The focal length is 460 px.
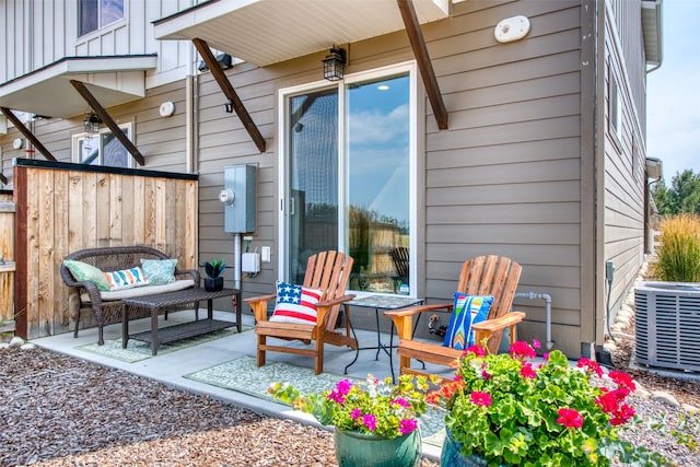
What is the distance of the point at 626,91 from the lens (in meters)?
5.89

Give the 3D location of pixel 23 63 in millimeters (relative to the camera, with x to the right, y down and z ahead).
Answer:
(-5597, -2907, 7879)

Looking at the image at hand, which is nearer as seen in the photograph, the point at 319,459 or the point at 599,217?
the point at 319,459

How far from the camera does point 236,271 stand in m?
5.23

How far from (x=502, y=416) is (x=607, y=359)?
8.10 feet

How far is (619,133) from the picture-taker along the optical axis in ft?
15.8

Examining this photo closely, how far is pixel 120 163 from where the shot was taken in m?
6.70

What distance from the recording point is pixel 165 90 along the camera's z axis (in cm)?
597

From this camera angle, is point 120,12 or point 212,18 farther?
point 120,12

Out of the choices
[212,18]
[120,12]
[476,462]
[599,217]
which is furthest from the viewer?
[120,12]

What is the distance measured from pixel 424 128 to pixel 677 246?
3749 mm

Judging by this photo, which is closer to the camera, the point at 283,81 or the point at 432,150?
the point at 432,150

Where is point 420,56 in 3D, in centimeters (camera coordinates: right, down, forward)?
(54, -137, 354)

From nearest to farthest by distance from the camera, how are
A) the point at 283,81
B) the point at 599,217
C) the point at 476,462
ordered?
1. the point at 476,462
2. the point at 599,217
3. the point at 283,81

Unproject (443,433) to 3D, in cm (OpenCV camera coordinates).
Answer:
(46, 98, 224)

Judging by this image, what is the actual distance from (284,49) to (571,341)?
368 centimetres

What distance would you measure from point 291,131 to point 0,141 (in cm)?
710

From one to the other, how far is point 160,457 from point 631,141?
7.06 m

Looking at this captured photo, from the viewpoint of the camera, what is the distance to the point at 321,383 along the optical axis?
297cm

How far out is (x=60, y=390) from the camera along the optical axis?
295cm

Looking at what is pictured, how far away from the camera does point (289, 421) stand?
2.42 meters

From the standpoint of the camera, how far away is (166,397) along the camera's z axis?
281cm

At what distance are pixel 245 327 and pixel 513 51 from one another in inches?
137
